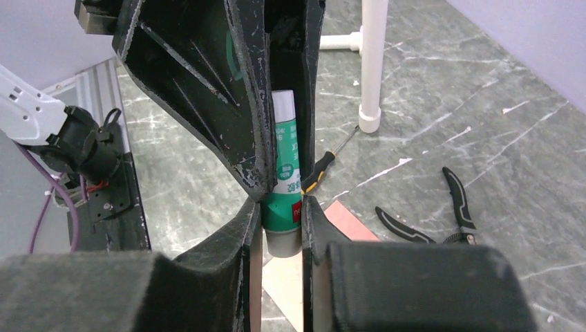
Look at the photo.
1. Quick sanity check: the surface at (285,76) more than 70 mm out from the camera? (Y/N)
Y
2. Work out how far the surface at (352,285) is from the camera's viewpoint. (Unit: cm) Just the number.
3
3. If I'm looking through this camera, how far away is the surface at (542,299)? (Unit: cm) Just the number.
37
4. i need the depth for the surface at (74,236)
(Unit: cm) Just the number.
48
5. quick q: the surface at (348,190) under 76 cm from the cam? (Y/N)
Y
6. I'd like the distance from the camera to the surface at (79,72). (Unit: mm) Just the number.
679
